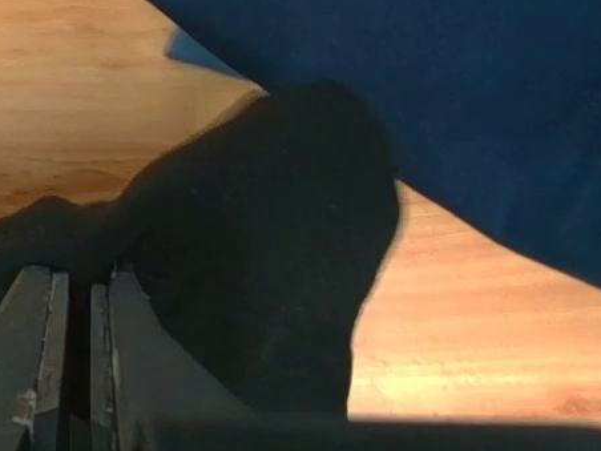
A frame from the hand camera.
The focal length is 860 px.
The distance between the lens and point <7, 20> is 38.5 cm.
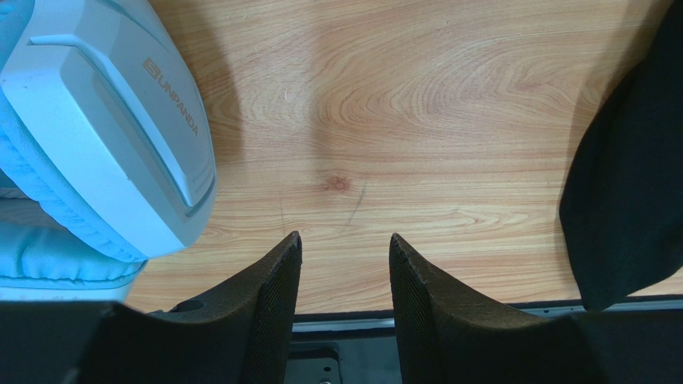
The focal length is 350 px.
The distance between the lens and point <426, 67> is 19.6 cm.
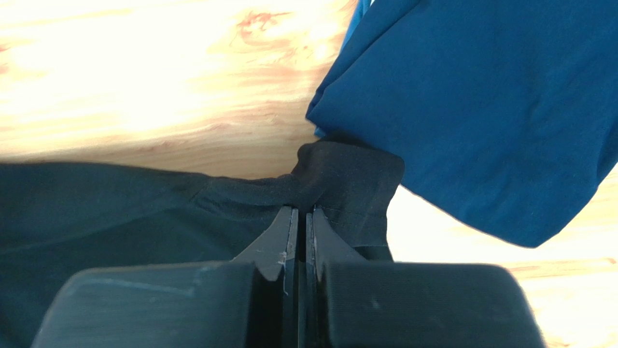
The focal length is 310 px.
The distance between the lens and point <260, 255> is 8.4 cm.
